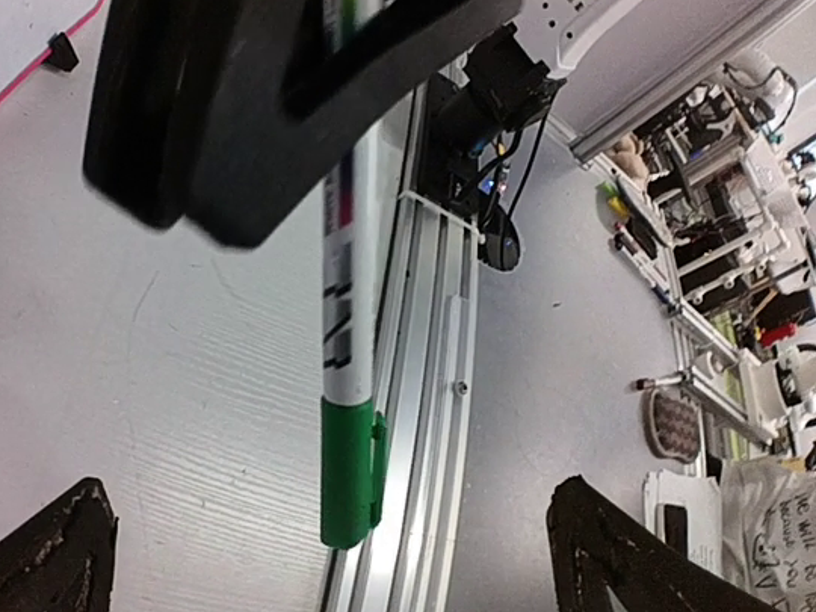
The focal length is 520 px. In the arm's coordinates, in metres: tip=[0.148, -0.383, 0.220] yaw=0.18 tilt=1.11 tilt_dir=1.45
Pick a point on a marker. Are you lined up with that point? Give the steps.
Marker: at (354, 428)
Where the gripper would land if lowered straight down: (145, 521)
Gap right in the image ≈ 0.002 m
Gap up in the image ≈ 0.017 m
Image right, in the arm's axes = (cos(yaw), sin(yaw)) = (cos(0.18), sin(0.18)) = (0.984, 0.179)
Image up, in the arm's axes = (-sin(yaw), cos(yaw)) = (-0.179, 0.984)
Move = gap right × image right + gap up × image up = 0.002 × (0.984, 0.179) + 0.017 × (-0.179, 0.984) = (-0.001, 0.017) m
Goal = tip + move = (0.148, -0.383) + (-0.001, 0.017) = (0.147, -0.366) m
Distance to move = √((-0.001)² + 0.017²) = 0.017 m
Lined up (within 0.02 m)? 0.017 < 0.02, so yes
